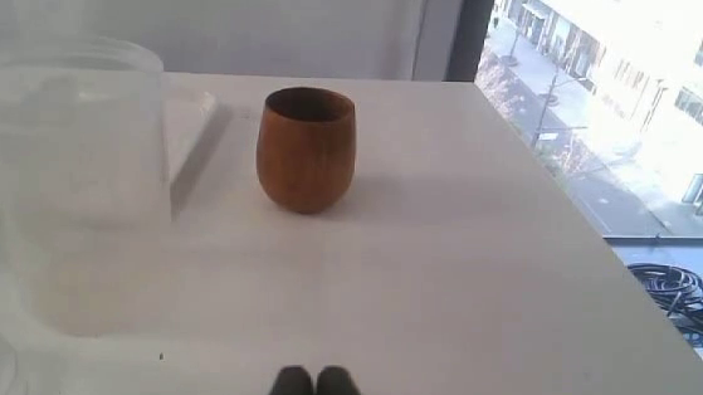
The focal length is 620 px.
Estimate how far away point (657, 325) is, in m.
0.397
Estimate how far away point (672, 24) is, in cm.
191.6
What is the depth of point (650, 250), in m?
1.998
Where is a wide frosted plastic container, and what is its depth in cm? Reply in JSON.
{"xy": [64, 110], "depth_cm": 29.5}
